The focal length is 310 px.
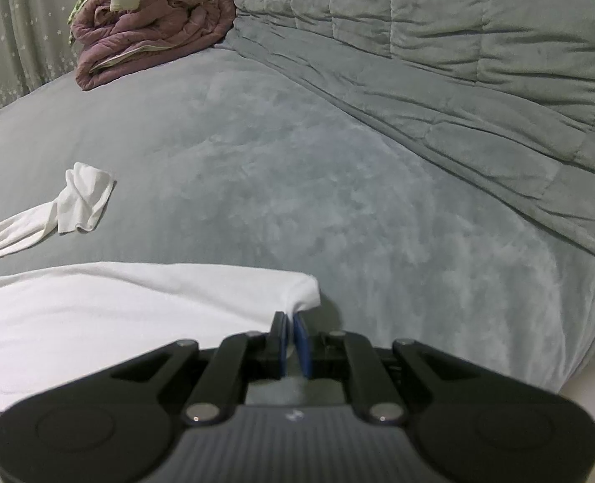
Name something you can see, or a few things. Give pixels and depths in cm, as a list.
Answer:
- white garment (120, 310): 19.2 cm
- quilted grey duvet (475, 51): 23.7 cm

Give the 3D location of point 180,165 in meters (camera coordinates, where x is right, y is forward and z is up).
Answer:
(-0.132, 0.323, 0.086)

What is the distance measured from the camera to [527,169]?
20.8 centimetres

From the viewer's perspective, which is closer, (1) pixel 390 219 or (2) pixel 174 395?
(2) pixel 174 395

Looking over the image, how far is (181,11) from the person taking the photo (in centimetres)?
70.3

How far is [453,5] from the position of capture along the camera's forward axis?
0.227 meters

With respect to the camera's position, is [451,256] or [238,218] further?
[238,218]

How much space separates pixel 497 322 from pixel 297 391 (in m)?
0.141

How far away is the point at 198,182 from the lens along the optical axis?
29.8 centimetres

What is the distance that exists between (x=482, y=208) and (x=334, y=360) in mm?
226

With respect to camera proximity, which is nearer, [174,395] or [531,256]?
[174,395]

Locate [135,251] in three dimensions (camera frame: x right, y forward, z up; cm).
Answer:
(-13.9, 24.0, -0.9)

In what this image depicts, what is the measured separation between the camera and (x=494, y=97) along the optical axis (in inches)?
9.22

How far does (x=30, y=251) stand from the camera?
244 millimetres

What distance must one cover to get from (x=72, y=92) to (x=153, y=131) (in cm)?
66.4

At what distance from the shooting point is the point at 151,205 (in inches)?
11.01

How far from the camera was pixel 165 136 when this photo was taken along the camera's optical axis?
0.379 meters

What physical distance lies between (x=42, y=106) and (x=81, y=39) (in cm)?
24.8
